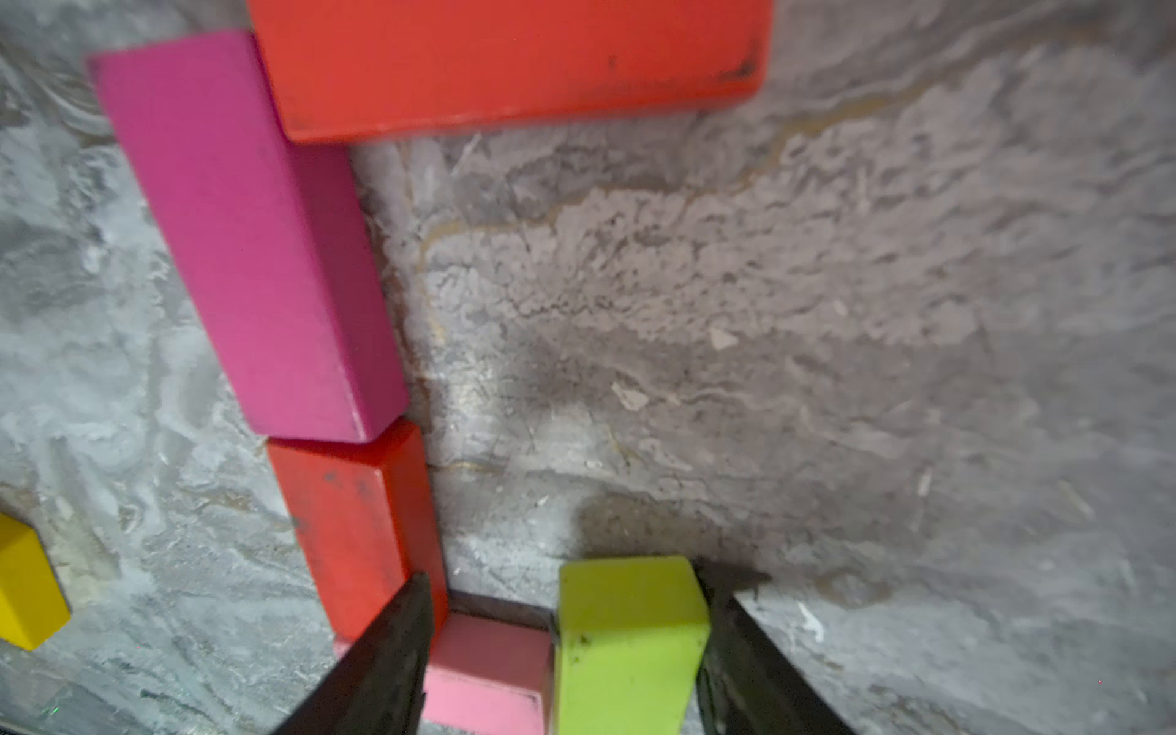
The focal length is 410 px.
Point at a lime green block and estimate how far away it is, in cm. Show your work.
Pixel: (634, 621)
Edges: (559, 645), (704, 645)
Span in the image = 704 − 559 = 145 px
Real span ≈ 2.9 cm
Distance from the camera = focal length × real span / span in the image = 410 × 2.9 / 145 = 8.2 cm
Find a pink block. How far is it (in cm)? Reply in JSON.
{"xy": [255, 205], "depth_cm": 6.0}
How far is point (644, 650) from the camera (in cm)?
8.3
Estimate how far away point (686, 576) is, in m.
0.088
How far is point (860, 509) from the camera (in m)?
0.080
